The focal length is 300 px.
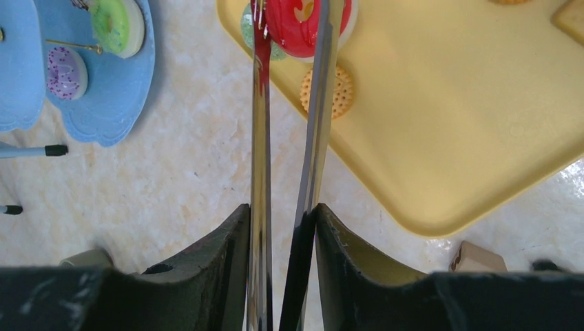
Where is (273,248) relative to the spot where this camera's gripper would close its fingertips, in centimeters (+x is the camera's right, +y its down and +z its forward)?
(-1.7, 6.9, 18.1)

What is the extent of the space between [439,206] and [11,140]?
2.439 ft

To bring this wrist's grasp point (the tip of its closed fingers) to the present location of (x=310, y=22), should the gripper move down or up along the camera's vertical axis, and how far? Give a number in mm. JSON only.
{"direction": "up", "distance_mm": 107}

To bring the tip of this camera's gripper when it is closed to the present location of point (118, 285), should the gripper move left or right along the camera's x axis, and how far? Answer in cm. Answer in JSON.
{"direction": "left", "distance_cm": 1.7}

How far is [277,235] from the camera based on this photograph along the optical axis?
1.068ft

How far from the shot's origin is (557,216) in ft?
0.69

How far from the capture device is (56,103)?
1.455 ft

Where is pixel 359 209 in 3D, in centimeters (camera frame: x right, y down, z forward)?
(6.2, 4.0, 27.8)

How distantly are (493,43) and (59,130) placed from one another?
59.6 cm

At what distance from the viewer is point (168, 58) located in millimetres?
349

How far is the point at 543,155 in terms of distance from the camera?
0.20 m

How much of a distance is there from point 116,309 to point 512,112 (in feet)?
0.83

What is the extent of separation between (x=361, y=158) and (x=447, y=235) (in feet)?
0.30

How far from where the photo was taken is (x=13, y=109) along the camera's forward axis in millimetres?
317

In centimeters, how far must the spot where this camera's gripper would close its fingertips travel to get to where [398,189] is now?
14.3

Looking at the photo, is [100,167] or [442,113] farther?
[100,167]

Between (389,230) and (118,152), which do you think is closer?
(389,230)

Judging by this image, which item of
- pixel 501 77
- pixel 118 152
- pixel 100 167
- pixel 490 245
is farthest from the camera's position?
pixel 100 167

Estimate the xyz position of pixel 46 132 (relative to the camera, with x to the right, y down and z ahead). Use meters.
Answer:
(-0.423, -0.060, 0.506)

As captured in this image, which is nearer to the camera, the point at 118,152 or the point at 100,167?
the point at 118,152

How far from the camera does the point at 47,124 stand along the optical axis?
0.50m

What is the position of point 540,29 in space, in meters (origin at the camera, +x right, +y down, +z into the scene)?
(0.164, -0.091, 0.194)

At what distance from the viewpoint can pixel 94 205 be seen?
1.579 ft

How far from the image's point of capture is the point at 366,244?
94 mm

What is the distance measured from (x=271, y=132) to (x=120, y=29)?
0.690 feet

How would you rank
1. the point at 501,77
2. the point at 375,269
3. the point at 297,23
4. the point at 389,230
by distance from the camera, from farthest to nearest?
the point at 389,230
the point at 501,77
the point at 297,23
the point at 375,269

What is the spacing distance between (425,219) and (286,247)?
0.15 meters
